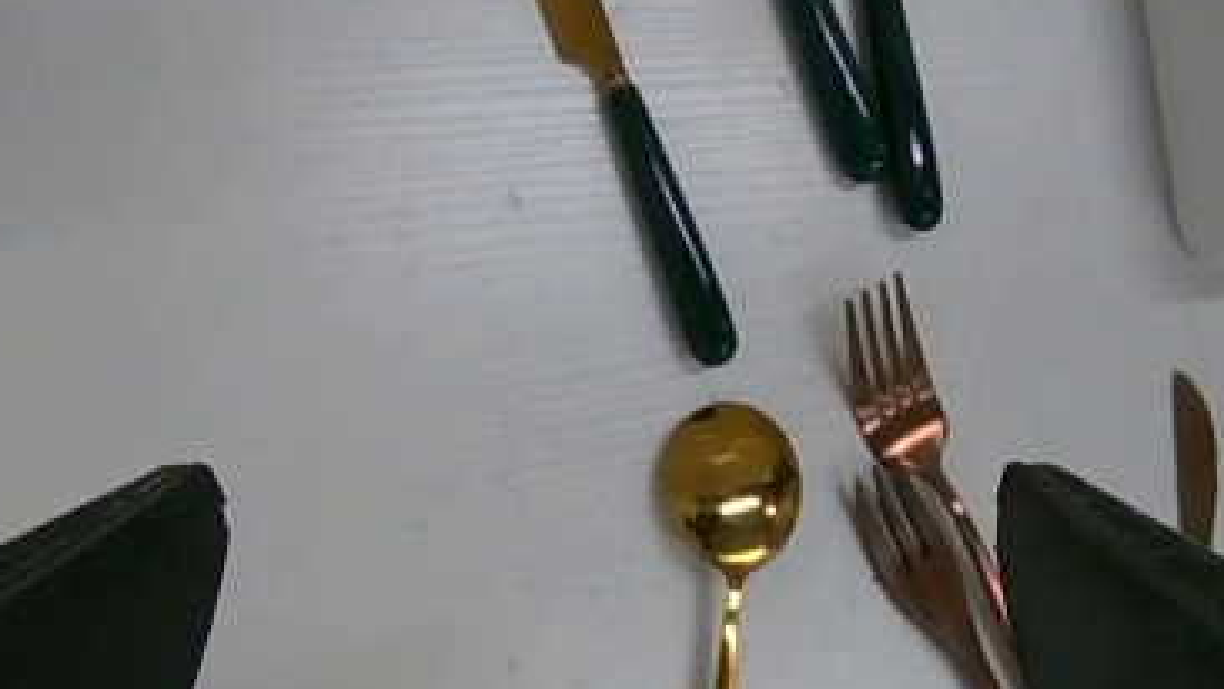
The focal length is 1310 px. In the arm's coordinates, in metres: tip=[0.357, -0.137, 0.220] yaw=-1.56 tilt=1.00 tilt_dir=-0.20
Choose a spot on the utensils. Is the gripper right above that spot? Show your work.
Utensils: at (724, 479)
Where the gripper would land: (397, 471)
Offset right in the picture ≈ 0.090 m
Offset up in the picture ≈ -0.004 m
Picture right, in the arm's axes = (cos(yaw), sin(yaw)) = (cos(-1.56), sin(-1.56)) = (0.011, -1.000)
Picture up, in the arm's axes = (-sin(yaw), cos(yaw)) = (1.000, 0.011)
Move = offset right × picture right + offset up × picture up = 0.090 × (0.011, -1.000) + (-0.004) × (1.000, 0.011) = (-0.003, -0.090) m
Goal = tip + move = (0.357, -0.137) + (-0.003, -0.090) = (0.354, -0.227) m
Length of the move = √((-0.003)² + (-0.090)²) = 0.090 m
Lined up (within 0.02 m)? 0.090 ≥ 0.02, so no
